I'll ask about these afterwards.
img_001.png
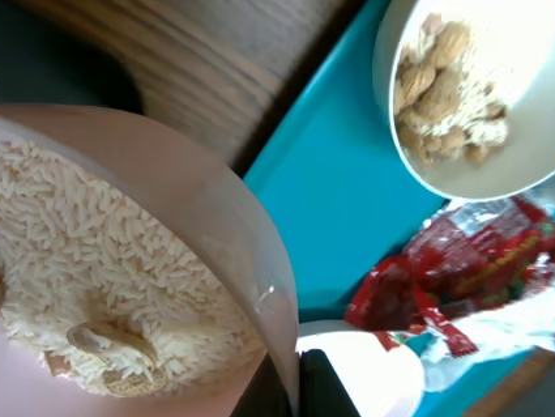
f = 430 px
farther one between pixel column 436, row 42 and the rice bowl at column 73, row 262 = pixel column 436, row 42
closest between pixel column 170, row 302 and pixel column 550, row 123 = pixel column 170, row 302
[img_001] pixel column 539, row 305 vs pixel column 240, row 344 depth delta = 15.1 cm
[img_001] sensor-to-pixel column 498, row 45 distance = 19.6 cm
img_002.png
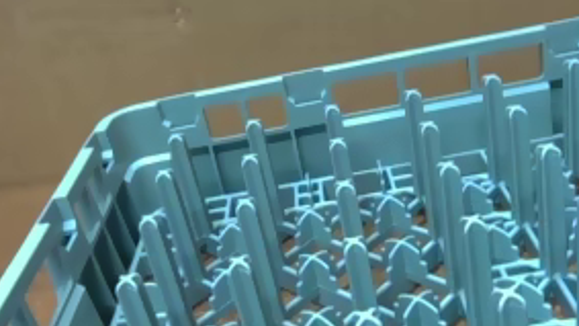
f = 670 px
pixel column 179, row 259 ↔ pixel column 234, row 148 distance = 9.5 cm
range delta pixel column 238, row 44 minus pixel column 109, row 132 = 13.9 cm
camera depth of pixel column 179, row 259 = 45.5 cm
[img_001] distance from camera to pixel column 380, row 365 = 31.8 cm
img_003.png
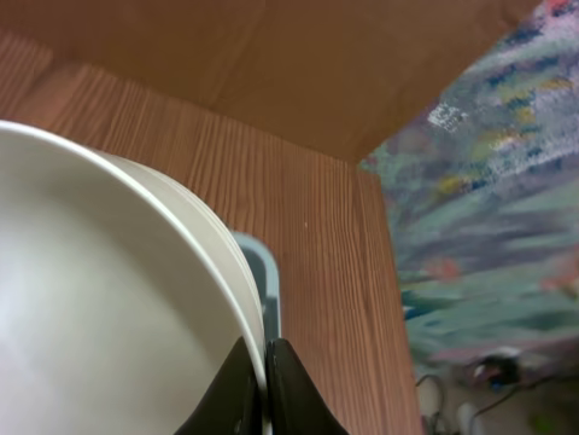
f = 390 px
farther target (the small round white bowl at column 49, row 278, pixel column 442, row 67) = pixel column 442, row 67
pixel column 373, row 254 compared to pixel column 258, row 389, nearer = pixel column 258, row 389
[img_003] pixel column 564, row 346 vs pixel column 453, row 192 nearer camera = pixel column 453, row 192
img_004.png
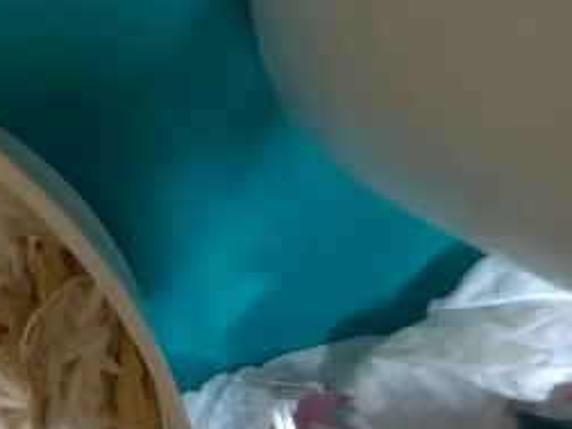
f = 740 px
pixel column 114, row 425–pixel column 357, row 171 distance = 5.1 cm
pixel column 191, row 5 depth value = 10.9 cm
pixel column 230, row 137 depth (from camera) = 11.6 cm
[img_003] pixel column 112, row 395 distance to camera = 12.9 cm
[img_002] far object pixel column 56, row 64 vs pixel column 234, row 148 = pixel column 56, row 64
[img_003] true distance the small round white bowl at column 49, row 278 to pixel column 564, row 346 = 136.7 cm
